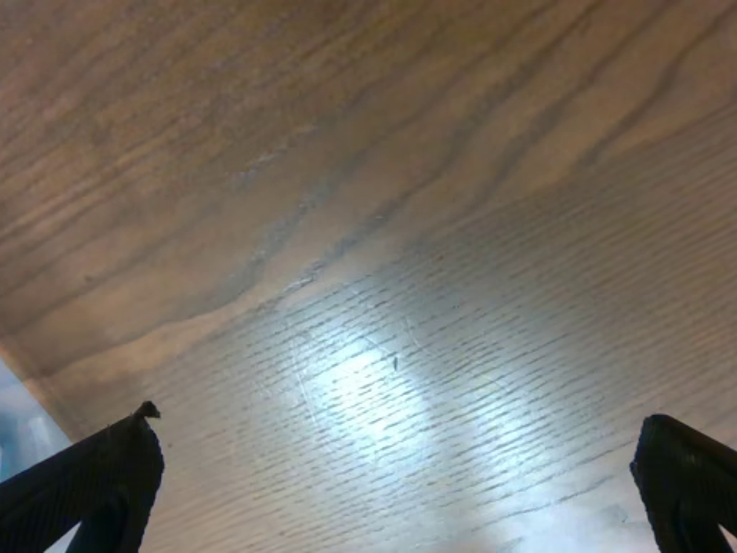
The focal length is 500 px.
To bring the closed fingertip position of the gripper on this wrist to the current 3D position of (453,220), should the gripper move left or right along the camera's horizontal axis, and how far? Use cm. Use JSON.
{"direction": "right", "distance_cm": 3.2}

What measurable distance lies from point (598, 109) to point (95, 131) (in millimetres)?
205

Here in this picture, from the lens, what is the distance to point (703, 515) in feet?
0.238

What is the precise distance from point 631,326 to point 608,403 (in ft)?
0.140

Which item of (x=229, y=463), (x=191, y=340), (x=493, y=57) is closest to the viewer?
(x=493, y=57)

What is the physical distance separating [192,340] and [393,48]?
0.159 m

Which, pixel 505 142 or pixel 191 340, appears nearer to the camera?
pixel 505 142

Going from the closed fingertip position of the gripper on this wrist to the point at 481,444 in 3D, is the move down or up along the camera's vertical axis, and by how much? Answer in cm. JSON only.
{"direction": "down", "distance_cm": 5.2}

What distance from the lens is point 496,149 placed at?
0.661 feet

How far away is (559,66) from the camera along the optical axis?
189 millimetres

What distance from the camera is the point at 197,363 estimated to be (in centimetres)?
24.6

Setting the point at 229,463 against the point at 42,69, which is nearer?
the point at 42,69

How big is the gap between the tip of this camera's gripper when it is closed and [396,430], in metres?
0.165

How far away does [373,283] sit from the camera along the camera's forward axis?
22.6 centimetres

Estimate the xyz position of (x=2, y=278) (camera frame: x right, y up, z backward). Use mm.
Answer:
(-169, -1, -236)

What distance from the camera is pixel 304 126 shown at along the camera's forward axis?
203 mm

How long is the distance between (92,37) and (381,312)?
0.161m

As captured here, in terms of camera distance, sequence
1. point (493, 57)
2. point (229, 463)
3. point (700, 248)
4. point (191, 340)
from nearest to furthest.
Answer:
1. point (493, 57)
2. point (700, 248)
3. point (191, 340)
4. point (229, 463)

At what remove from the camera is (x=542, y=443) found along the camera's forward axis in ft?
0.825

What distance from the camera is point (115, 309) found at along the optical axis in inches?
9.39

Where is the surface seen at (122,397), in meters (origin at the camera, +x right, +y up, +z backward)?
(-0.124, -0.061, -0.256)

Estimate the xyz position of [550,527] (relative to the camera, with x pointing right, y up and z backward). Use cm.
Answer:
(10.2, -14.0, -27.2)

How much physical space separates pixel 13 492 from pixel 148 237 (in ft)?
0.561

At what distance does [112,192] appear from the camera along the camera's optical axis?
0.218m

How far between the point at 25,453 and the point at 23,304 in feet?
0.289

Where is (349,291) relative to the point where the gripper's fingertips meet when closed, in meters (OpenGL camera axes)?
(-0.013, 0.028, -0.133)

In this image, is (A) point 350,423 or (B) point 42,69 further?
(A) point 350,423
